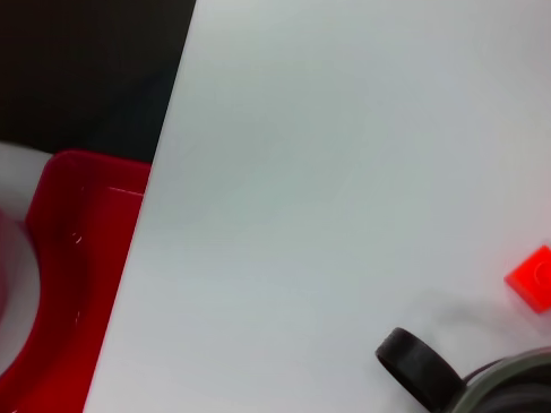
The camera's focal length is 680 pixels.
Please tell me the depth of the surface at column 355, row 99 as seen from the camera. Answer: Approx. 255 millimetres.
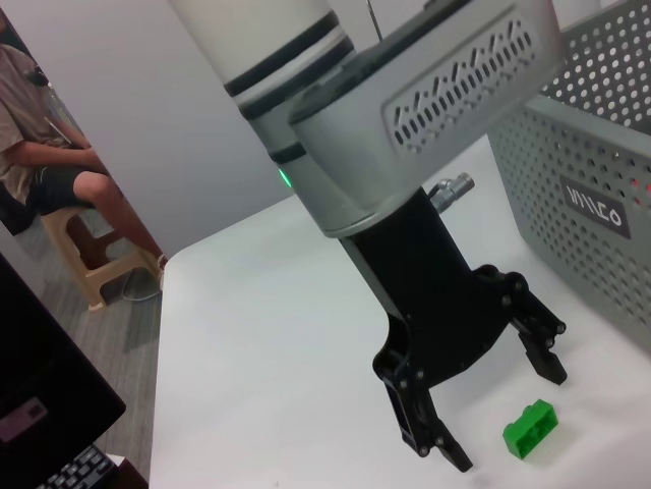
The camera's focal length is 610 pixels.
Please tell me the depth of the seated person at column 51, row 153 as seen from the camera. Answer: Approx. 2153 millimetres.
